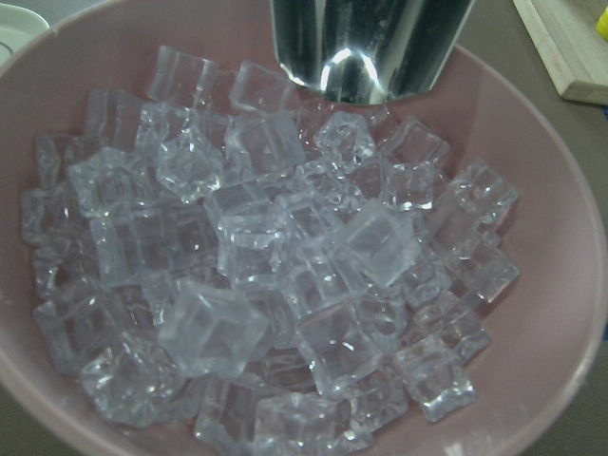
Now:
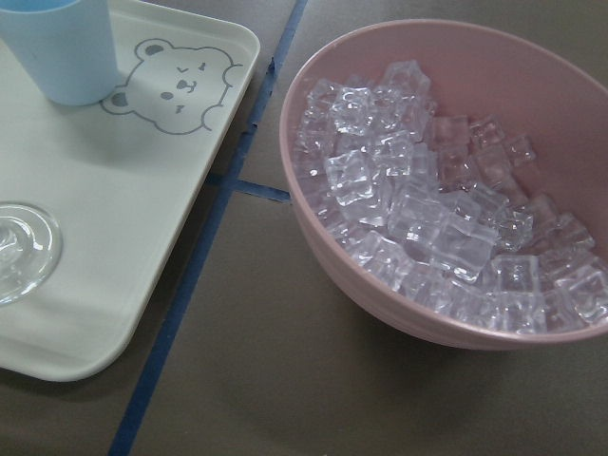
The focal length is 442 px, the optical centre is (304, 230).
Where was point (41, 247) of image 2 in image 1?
out of view
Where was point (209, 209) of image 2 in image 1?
out of view
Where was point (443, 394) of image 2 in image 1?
out of view
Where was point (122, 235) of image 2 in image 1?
out of view
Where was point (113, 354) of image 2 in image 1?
out of view
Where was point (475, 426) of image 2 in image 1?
out of view
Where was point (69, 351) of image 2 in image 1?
out of view
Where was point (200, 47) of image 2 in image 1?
out of view
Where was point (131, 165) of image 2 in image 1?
out of view
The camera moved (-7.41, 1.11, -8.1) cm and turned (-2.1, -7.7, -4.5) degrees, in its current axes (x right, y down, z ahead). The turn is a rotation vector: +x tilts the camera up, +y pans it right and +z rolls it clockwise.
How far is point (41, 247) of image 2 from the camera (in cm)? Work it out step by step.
Match in image 1: out of view, so can't triangulate
Depth by eye ≈ 26.8 cm
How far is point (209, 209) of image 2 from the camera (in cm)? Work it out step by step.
Match in image 1: out of view, so can't triangulate
Depth by eye ≈ 29.6 cm
